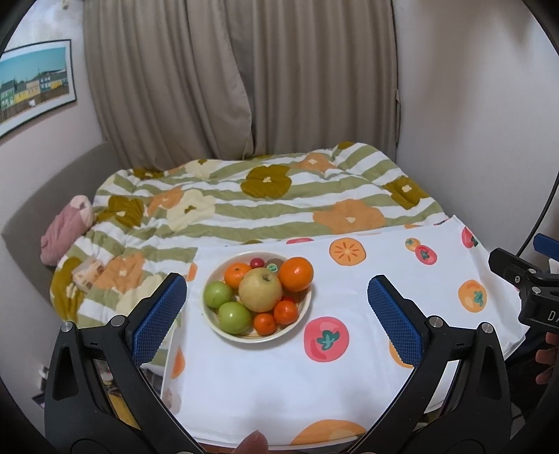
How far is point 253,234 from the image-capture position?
2.695ft

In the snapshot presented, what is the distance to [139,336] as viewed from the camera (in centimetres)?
6.1

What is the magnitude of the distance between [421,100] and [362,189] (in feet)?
2.439

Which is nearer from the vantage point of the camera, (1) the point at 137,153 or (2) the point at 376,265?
(2) the point at 376,265

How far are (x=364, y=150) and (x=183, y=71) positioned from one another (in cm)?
120.0

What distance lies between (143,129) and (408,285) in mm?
1629

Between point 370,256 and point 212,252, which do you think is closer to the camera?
point 370,256

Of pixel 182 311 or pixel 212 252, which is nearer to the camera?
pixel 182 311

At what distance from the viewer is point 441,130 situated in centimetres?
84.6

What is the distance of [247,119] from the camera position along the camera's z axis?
1.122m

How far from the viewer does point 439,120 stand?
2.744 feet

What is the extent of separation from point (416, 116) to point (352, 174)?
2.036 ft

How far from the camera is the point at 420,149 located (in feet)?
3.543

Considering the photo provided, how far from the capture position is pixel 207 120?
1199 mm

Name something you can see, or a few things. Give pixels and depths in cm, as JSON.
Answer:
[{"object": "white fruit-print cloth", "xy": [349, 367], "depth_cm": 25.4}, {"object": "bowl", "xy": [304, 300], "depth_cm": 33.9}, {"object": "yellow apple", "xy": [260, 289], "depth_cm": 30.6}]

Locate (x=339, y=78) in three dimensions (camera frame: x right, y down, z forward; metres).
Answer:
(0.389, -0.857, 1.124)

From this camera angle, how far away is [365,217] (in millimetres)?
789

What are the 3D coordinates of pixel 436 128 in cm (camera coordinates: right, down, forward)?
(88.0, -47.3, 88.0)
